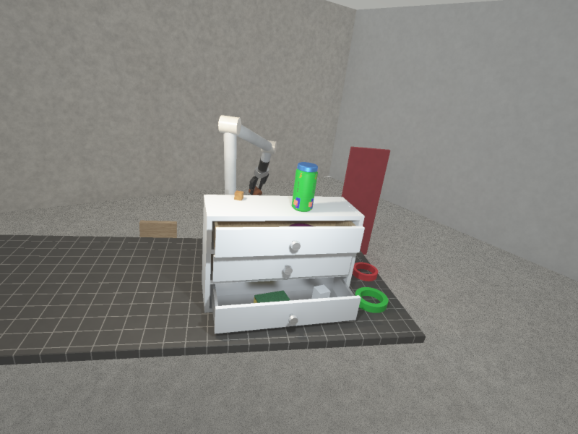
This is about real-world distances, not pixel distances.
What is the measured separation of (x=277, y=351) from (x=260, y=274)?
1.276 m

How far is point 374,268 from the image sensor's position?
1.346 m

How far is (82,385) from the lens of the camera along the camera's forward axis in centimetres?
175.0

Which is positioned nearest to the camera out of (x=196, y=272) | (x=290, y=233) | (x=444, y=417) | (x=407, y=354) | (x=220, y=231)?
(x=220, y=231)

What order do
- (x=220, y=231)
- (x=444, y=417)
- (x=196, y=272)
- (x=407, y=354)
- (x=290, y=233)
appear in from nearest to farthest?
(x=220, y=231) < (x=290, y=233) < (x=196, y=272) < (x=444, y=417) < (x=407, y=354)

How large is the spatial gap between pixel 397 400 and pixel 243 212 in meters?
1.549

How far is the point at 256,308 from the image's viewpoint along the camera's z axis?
93.9 cm

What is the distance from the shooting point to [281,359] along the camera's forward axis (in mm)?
2065

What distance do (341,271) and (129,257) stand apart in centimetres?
76.5

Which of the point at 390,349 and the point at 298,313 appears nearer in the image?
the point at 298,313

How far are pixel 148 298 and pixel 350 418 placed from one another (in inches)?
50.15

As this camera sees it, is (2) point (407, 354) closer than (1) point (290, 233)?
No

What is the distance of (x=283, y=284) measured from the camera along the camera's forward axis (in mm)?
1139

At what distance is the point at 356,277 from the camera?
131.5 cm

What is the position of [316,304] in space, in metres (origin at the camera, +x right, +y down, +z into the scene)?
(0.080, 0.251, 0.992)

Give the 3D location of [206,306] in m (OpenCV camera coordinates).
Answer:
(-0.244, 0.264, 1.024)

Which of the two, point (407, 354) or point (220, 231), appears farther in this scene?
point (407, 354)

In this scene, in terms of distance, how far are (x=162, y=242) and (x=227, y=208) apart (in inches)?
21.43

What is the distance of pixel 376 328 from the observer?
105.9 centimetres

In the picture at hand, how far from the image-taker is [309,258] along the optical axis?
40.99 inches

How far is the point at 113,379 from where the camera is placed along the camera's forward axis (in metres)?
1.805

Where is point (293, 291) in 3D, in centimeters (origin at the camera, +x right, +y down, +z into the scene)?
(1.6, 24.9, 115.5)

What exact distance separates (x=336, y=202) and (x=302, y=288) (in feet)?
1.016
